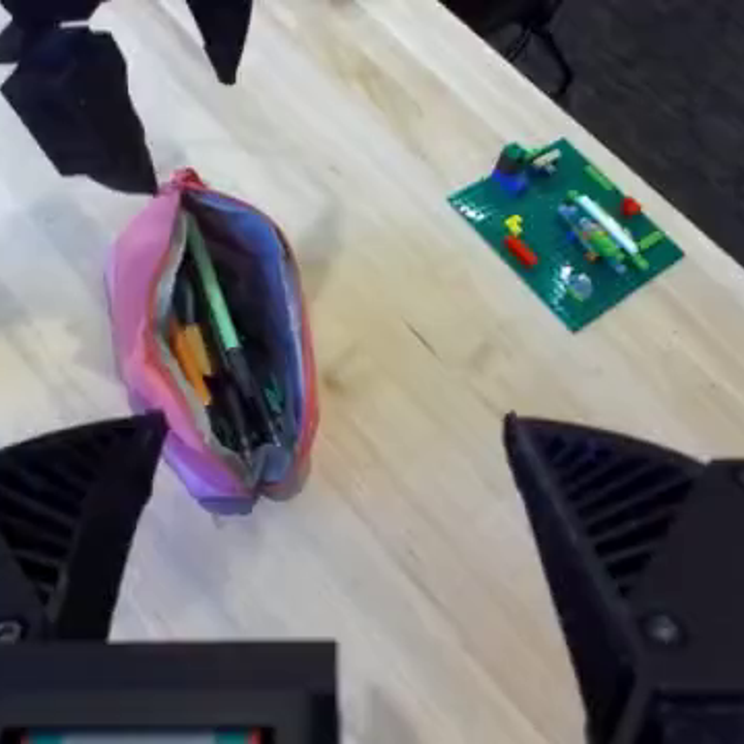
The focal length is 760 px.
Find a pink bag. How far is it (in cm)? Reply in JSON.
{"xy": [228, 476], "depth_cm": 44.1}
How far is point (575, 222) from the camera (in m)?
0.648
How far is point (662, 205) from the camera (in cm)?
71.1
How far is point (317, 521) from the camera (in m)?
0.496
